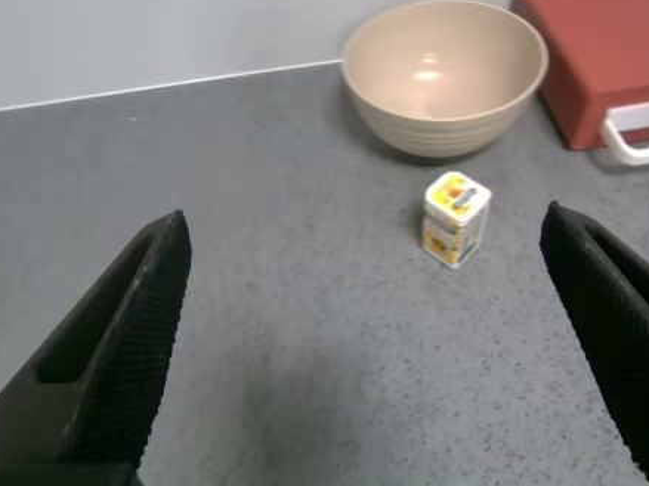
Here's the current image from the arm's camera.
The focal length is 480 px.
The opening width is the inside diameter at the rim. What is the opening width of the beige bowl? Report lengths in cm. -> ~19 centimeters
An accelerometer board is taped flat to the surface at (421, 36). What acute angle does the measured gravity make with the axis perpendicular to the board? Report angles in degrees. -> ~58 deg
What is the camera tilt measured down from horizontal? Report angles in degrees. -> ~55 deg
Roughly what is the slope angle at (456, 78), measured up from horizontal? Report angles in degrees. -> ~38 deg
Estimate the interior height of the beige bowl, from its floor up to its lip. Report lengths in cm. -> ~8 centimeters
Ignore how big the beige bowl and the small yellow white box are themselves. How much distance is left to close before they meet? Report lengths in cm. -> ~5 centimeters
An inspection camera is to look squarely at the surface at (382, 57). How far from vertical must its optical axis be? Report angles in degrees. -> ~59 deg
